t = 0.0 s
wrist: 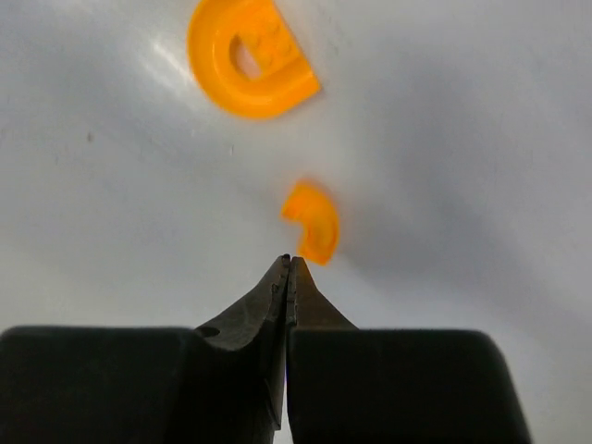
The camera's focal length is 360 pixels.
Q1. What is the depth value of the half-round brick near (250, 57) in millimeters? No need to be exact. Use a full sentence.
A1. The distance from the camera to the half-round brick near (250, 57) is 135 mm.

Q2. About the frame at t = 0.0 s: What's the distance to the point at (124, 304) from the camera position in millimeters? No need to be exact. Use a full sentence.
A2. Measured from the camera, the point at (124, 304) is 209 mm away.

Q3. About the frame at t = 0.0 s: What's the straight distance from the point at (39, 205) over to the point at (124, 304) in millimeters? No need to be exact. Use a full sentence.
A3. The vector from the point at (39, 205) to the point at (124, 304) has a length of 69 mm.

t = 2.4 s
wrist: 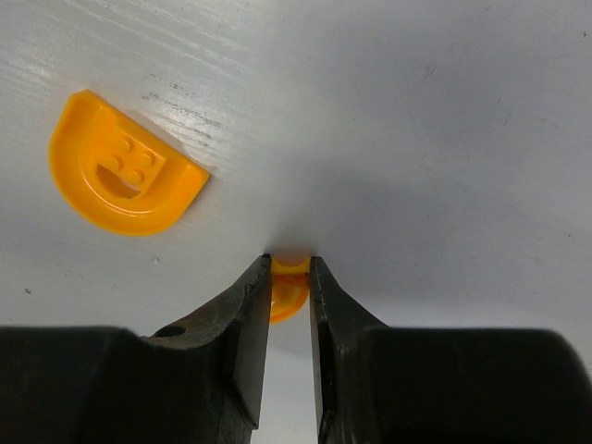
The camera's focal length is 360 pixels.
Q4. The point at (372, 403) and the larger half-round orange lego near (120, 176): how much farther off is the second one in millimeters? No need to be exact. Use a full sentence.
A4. The range offset of the larger half-round orange lego near (120, 176) beyond the point at (372, 403) is 89 mm.

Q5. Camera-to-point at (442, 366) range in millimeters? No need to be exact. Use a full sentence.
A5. Along the camera's viewing axis, the point at (442, 366) is 32 mm out.

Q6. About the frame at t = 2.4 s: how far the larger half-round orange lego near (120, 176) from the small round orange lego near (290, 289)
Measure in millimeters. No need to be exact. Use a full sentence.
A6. The real-world distance between the larger half-round orange lego near (120, 176) and the small round orange lego near (290, 289) is approximately 77 mm.

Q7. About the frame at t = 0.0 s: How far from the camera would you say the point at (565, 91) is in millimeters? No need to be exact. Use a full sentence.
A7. Seen from the camera, the point at (565, 91) lies at a depth of 137 mm.

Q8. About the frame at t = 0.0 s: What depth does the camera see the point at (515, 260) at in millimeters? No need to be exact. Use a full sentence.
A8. The image puts the point at (515, 260) at a depth of 175 mm.

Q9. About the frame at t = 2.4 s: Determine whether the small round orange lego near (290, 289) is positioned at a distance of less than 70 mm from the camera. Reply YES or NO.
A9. NO.

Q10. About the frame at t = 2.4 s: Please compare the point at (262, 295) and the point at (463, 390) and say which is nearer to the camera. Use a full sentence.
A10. For the point at (262, 295) versus the point at (463, 390), closer to the camera is the point at (463, 390).

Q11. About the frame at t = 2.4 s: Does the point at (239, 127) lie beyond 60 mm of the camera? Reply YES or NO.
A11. YES.

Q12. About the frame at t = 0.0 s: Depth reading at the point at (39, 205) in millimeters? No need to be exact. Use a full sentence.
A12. The image puts the point at (39, 205) at a depth of 180 mm.

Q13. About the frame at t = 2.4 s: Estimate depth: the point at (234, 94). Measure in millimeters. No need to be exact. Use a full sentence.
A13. The depth of the point at (234, 94) is 117 mm.

